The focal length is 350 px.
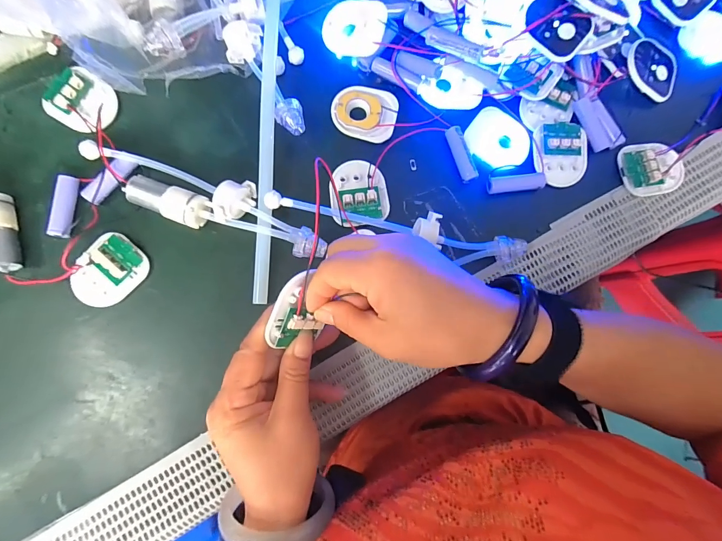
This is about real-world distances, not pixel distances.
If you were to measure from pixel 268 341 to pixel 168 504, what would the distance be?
16.0 cm

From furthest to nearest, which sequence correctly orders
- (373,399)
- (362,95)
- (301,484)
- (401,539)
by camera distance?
(362,95)
(373,399)
(301,484)
(401,539)

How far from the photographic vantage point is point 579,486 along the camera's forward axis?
0.185m

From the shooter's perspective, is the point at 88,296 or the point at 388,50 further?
the point at 388,50

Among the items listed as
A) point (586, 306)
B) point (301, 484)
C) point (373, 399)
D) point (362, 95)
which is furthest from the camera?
point (586, 306)

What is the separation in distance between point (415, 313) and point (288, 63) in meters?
0.270

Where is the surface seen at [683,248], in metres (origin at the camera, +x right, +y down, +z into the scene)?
(0.703, -0.048, 0.744)

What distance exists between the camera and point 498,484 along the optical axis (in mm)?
209

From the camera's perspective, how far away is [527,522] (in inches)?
7.43

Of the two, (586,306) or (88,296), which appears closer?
(88,296)

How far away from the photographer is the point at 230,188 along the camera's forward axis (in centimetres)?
28.2

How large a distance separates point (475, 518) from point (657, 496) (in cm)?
9.2

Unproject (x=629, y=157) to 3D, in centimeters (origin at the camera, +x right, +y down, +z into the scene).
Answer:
(24.5, -10.3, 31.3)

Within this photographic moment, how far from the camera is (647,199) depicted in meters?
0.313

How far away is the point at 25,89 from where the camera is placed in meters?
0.314

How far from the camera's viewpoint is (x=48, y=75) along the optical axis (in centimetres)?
31.4

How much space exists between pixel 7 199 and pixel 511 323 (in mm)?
393

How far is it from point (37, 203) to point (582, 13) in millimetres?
481

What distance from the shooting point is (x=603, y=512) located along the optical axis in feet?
0.562

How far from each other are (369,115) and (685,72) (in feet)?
1.071

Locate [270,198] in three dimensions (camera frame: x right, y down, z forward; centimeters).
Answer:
(-7.2, -5.8, 28.1)

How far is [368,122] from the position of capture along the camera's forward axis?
12.35 inches

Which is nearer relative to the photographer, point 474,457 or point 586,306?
point 474,457
